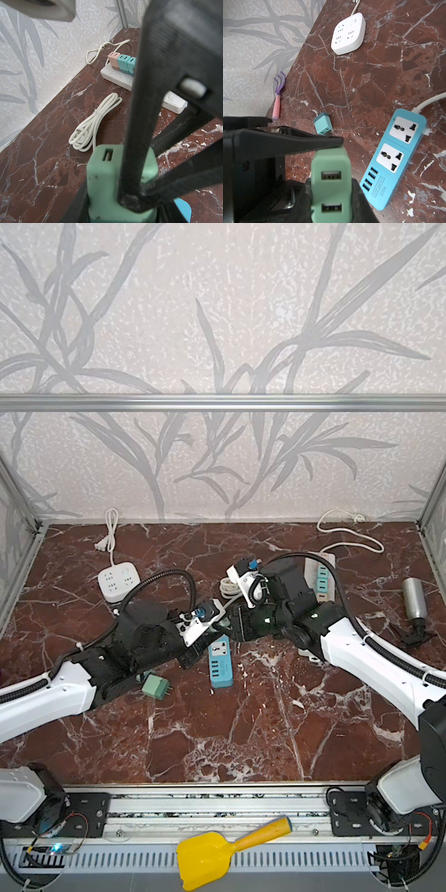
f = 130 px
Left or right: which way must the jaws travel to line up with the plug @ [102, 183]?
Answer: left
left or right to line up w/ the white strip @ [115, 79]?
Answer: left
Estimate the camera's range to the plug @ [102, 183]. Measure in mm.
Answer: 67
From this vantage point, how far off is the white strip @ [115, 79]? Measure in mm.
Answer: 399
